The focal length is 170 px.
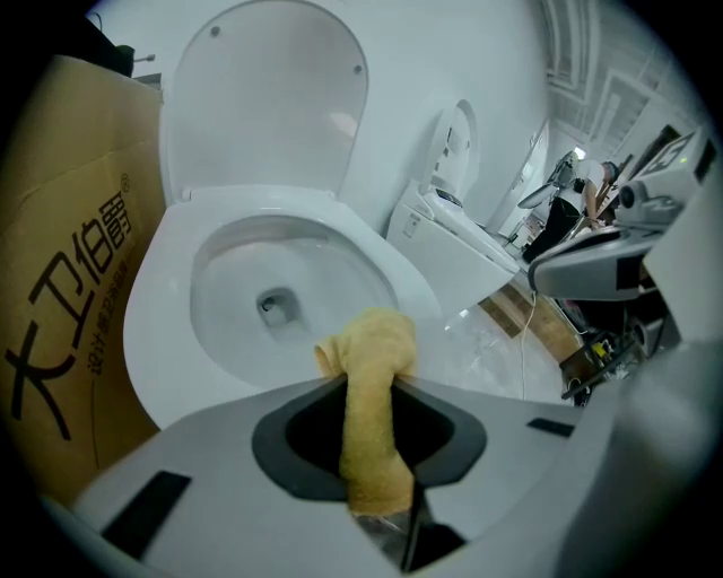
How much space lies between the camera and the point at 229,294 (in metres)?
0.28

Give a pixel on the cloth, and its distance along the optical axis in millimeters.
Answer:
(368, 406), 83 millimeters

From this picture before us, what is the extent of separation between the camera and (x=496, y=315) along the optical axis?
103.0 centimetres

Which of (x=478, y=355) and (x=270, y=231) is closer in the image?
(x=270, y=231)

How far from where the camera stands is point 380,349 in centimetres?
10.4

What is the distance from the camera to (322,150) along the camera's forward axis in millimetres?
293

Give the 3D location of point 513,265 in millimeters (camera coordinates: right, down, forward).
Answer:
(610, -100, 554)

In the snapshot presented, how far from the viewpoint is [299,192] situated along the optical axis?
1.041ft

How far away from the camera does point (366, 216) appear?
0.82 meters

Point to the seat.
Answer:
(159, 339)

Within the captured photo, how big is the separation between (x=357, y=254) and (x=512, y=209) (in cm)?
375.4

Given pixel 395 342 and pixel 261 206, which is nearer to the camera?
pixel 395 342

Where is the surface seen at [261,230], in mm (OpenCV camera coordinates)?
(-198, -117, 295)

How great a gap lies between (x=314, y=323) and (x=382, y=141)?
0.74 meters

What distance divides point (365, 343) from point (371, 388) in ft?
0.09

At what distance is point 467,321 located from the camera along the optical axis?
0.93 m

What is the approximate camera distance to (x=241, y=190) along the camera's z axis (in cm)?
24.7

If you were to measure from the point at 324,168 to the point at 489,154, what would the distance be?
163.5 cm

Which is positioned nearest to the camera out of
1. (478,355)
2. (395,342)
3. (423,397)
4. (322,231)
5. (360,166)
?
(423,397)
